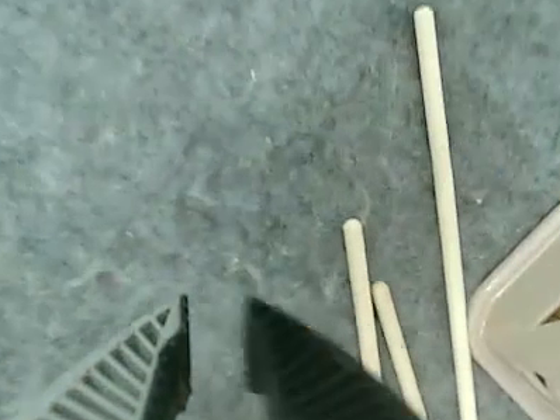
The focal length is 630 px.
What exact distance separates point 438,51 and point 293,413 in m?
0.14

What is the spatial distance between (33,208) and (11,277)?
0.80 inches

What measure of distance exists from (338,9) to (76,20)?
75 mm

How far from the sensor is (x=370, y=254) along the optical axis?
0.676ft

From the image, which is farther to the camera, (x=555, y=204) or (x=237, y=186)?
(x=555, y=204)

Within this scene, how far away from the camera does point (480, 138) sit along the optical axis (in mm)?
211

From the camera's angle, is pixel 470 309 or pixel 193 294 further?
pixel 470 309

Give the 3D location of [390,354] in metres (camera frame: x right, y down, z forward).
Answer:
(0.036, 0.048, 0.213)

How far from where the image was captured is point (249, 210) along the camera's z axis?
0.625 feet

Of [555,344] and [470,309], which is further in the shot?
[470,309]

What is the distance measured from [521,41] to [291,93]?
0.08m

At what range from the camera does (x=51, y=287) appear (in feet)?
0.58

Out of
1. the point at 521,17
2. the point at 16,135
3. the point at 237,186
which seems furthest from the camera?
the point at 521,17

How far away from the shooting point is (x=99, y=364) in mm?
106

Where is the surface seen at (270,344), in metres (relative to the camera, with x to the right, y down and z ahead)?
(-0.002, 0.025, 0.115)

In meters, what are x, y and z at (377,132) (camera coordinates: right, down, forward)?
(0.030, -0.024, 0.200)

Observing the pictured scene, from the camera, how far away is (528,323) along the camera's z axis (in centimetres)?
20.3

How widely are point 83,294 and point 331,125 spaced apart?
8.9cm

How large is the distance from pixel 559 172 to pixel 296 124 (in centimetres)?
9.6

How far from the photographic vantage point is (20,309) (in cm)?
17.5

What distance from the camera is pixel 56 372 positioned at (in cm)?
18.1

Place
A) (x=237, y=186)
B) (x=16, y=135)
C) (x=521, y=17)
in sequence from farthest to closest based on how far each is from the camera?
(x=521, y=17)
(x=237, y=186)
(x=16, y=135)

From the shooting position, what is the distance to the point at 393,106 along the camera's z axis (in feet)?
0.66
